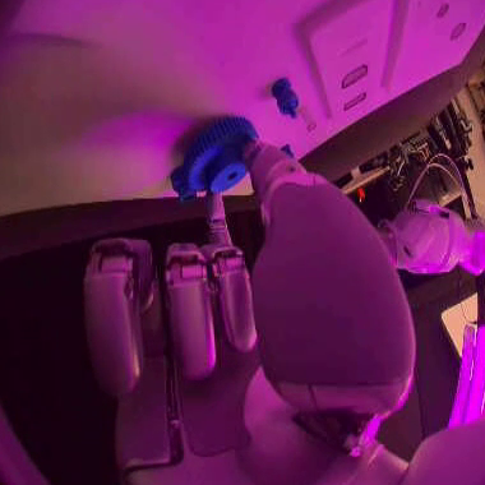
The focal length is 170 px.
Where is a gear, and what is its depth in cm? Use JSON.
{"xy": [218, 157], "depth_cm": 12.0}
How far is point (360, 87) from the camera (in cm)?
12.4
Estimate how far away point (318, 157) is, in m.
0.28
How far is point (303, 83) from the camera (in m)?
0.11
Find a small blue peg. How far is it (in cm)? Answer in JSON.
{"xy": [286, 93], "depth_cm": 10.0}
